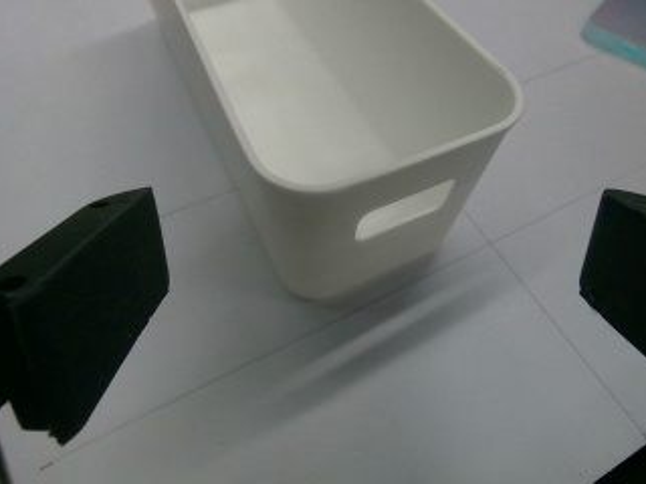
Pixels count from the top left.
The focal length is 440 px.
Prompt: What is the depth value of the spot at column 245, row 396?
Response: Somewhere near 19 centimetres.

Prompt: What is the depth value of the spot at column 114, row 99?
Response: Somewhere near 28 centimetres.

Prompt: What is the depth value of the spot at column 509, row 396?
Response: Somewhere near 19 centimetres.

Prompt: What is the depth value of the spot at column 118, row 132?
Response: Somewhere near 27 centimetres.

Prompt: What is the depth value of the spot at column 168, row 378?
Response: Somewhere near 19 centimetres.

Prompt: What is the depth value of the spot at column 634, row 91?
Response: Somewhere near 29 centimetres.

